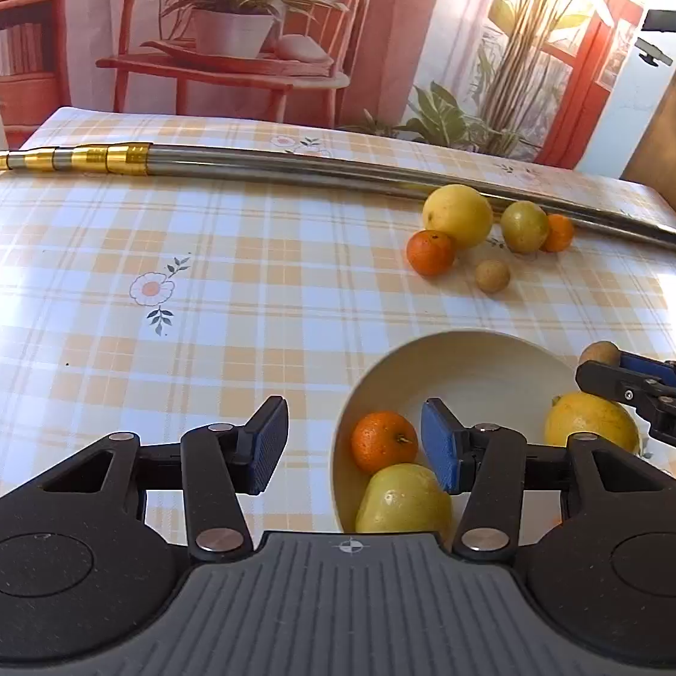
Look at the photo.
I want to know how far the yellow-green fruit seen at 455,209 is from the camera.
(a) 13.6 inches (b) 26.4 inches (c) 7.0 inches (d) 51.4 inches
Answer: (a) 13.6 inches
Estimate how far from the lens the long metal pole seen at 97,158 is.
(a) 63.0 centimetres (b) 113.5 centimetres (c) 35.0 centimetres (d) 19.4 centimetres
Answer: (c) 35.0 centimetres
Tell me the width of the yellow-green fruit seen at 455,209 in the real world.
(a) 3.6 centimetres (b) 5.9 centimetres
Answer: (b) 5.9 centimetres
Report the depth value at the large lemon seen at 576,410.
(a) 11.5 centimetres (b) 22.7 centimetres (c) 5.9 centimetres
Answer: (b) 22.7 centimetres
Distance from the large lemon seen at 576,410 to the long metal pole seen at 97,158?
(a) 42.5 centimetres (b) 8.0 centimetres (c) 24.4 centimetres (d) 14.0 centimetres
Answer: (a) 42.5 centimetres
